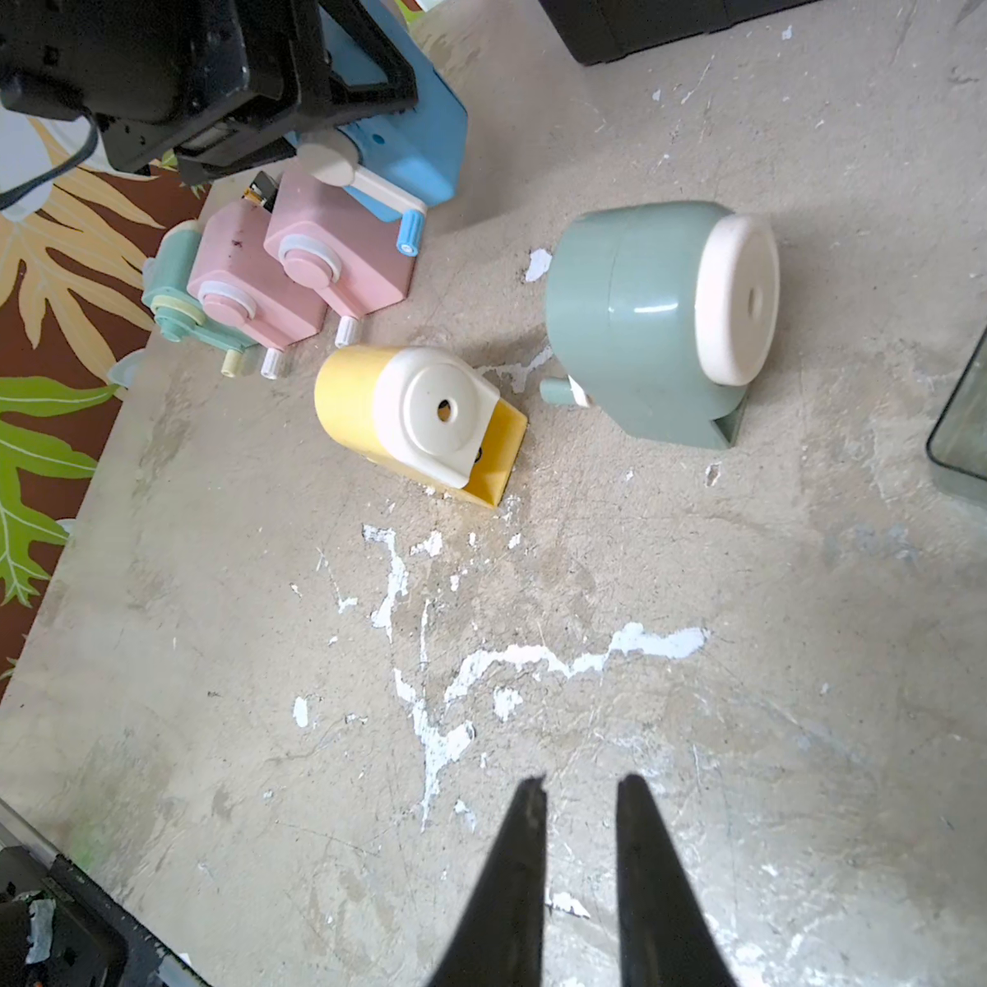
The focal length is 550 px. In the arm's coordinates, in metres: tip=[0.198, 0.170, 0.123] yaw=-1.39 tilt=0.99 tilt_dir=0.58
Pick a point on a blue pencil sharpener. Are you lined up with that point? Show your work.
Blue pencil sharpener: at (416, 145)
Going straight down, the gripper lands at: (755, 783)
Gap right in the picture: about -0.107 m
Gap up in the picture: about 0.260 m
Picture right, in the arm's axes = (cos(yaw), sin(yaw)) = (cos(-1.39), sin(-1.39)) = (0.180, -0.984)
Picture up, in the arm's axes = (-sin(yaw), cos(yaw)) = (0.984, 0.180)
Move = gap right * picture right + gap up * picture up = -0.107 * (0.180, -0.984) + 0.260 * (0.984, 0.180) = (0.237, 0.152) m
New position = tip + move = (0.198, 0.170) + (0.237, 0.152) = (0.435, 0.322) m
Length of the move = sqrt(0.237^2 + 0.152^2) = 0.282 m
Lined up (within 0.02 m)? 0.282 >= 0.02, so no
